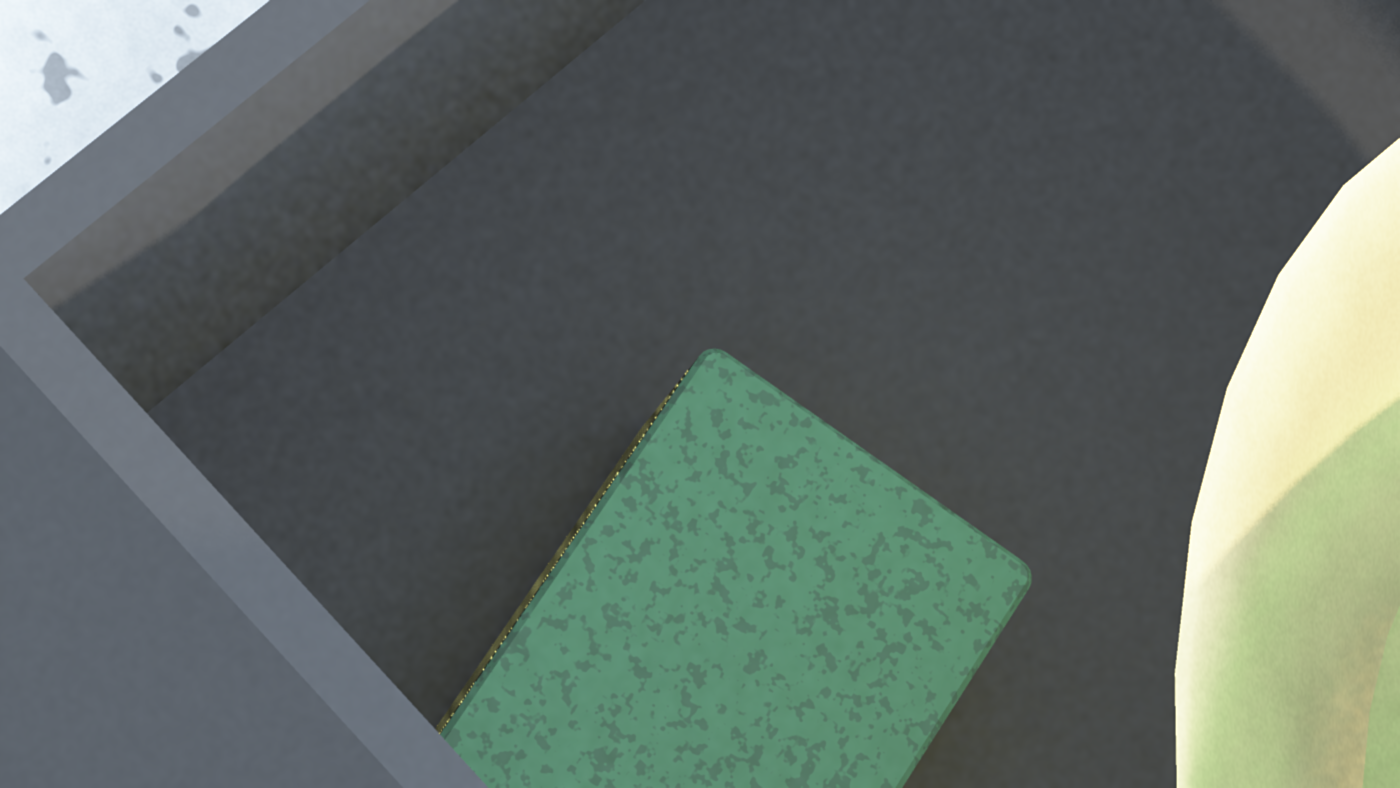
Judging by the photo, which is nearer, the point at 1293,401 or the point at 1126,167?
the point at 1293,401

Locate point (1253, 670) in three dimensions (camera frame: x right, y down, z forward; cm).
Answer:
(7.2, 3.6, 67.5)

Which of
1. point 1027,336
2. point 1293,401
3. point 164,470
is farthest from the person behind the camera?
point 1027,336

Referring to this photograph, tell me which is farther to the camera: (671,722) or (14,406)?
(671,722)

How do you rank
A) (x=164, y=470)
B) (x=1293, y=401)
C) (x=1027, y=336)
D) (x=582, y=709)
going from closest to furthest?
(x=164, y=470) → (x=1293, y=401) → (x=582, y=709) → (x=1027, y=336)

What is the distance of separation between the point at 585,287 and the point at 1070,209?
8.6 cm

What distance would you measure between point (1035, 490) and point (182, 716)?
0.213 metres

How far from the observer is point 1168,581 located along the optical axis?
0.851 meters

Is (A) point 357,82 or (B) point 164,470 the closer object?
(B) point 164,470

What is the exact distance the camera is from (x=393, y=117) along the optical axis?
75.8 centimetres

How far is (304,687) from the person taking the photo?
2.084 feet

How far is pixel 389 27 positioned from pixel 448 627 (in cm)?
15.2

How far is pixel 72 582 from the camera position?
67.7cm

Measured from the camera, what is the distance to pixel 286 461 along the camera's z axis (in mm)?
819

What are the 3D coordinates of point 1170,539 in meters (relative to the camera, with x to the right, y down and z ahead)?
(0.078, 0.024, 0.854)

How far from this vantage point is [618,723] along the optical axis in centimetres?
77.7

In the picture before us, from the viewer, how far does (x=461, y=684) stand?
32.08 inches

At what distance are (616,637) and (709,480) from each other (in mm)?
30

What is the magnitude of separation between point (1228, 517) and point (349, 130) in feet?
0.476

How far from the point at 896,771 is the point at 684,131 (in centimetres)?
12.6

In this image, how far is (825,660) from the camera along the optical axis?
78.9 centimetres

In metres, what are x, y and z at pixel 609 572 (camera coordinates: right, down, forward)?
(-0.014, 0.027, 0.784)

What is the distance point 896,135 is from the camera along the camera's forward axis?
0.864 m
